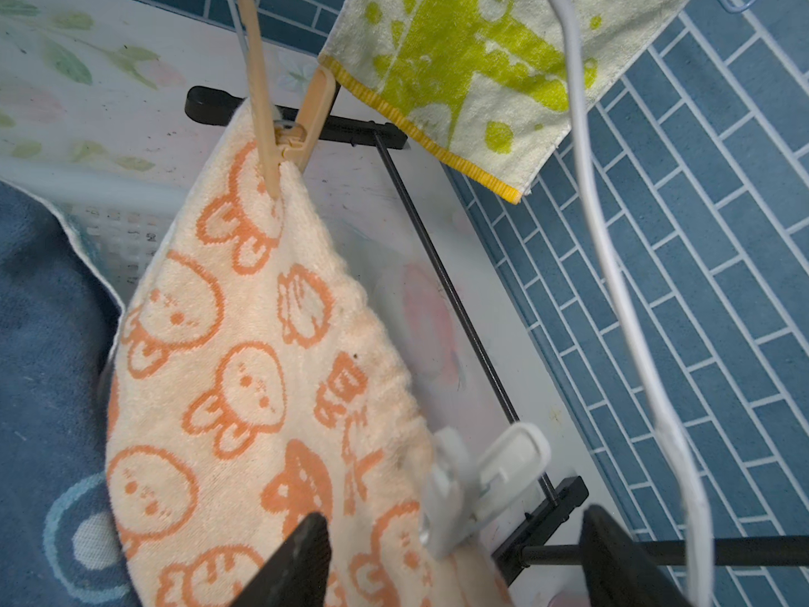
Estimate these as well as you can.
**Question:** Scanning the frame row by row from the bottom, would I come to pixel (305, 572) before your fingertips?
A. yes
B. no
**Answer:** A

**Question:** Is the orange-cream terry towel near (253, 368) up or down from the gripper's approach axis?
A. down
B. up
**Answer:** A

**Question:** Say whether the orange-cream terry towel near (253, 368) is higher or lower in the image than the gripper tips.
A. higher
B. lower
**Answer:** A

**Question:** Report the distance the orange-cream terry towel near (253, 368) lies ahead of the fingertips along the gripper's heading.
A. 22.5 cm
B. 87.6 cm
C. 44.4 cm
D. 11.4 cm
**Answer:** D

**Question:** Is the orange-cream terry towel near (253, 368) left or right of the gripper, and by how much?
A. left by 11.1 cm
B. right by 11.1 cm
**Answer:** A

